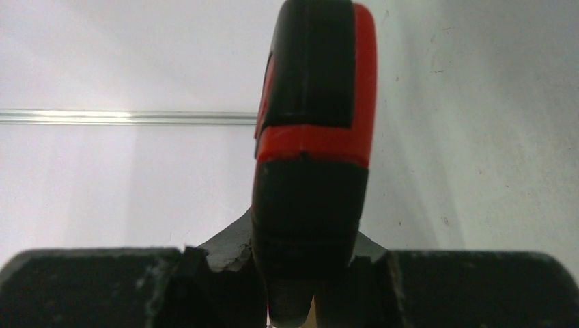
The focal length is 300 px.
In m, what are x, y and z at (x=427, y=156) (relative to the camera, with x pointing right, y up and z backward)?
(0.105, 0.006, -0.227)

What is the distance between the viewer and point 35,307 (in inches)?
1.22

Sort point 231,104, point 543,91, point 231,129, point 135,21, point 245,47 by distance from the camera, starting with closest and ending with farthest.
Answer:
point 543,91
point 135,21
point 245,47
point 231,104
point 231,129

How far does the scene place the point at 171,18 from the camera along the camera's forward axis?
0.505 m

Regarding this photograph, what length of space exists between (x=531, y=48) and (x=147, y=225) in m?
0.803

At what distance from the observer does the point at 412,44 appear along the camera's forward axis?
247 millimetres

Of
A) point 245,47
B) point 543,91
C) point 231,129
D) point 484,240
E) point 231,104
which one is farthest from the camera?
point 231,129

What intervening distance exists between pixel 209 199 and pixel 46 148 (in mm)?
454

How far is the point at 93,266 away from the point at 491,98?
19.7cm

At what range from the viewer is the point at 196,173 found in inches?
31.62

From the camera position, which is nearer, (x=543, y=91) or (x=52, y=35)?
(x=543, y=91)

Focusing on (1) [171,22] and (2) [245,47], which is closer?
(1) [171,22]

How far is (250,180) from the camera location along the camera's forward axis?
2.691 ft

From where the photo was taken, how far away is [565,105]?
0.128 metres

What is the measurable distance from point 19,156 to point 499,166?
1.017 meters

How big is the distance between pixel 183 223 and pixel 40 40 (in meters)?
0.477

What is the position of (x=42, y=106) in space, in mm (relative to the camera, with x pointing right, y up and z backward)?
(-653, 150, -761)

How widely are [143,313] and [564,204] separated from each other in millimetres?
167

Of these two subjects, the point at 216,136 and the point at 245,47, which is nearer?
the point at 245,47

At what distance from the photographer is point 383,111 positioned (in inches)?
11.84

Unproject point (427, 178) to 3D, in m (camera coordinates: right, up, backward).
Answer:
(0.105, -0.011, -0.226)

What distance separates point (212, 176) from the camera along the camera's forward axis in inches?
31.79

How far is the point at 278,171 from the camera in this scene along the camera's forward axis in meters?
0.051
